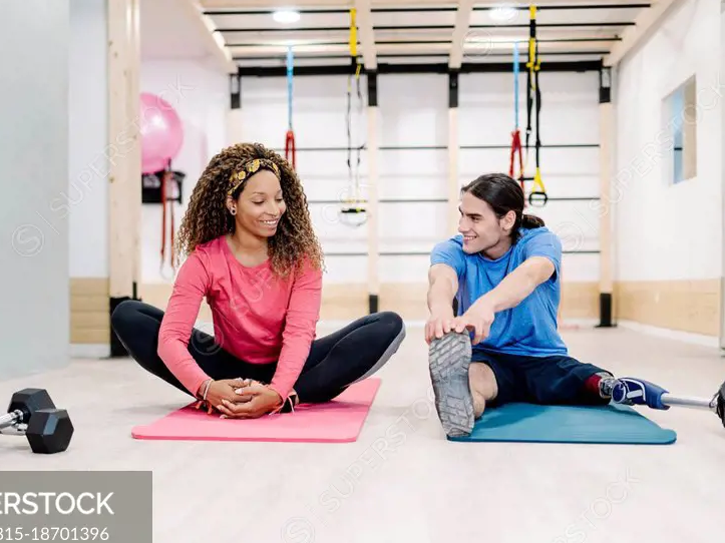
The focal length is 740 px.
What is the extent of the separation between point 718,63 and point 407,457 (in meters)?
3.87

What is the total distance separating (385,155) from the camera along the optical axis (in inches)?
282

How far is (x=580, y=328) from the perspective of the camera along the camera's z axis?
260 inches

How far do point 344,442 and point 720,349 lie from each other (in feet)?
10.6

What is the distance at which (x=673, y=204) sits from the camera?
213 inches

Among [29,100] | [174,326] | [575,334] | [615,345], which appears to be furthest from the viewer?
[575,334]

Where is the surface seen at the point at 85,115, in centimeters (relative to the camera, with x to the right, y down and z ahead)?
(-159, -90, 431)

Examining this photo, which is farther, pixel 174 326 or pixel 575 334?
pixel 575 334

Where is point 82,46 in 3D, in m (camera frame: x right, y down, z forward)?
(-1.62, -1.30, 4.34)

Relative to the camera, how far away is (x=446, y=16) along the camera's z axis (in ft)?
19.3

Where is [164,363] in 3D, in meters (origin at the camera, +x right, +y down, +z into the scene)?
(-0.57, 0.27, 2.14)

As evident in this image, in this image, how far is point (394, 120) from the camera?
7.15 metres

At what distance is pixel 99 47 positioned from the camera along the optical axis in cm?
434

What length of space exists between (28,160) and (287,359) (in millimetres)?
1894

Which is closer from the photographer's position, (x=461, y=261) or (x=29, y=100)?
(x=461, y=261)

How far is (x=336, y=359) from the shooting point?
2.24 m

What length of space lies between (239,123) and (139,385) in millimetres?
4400

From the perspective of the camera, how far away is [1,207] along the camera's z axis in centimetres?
308

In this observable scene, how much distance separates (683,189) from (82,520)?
492cm

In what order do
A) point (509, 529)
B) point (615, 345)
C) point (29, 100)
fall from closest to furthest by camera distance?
point (509, 529) < point (29, 100) < point (615, 345)

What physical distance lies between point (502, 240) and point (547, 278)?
0.85 feet

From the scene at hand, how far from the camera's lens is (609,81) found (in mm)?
6959
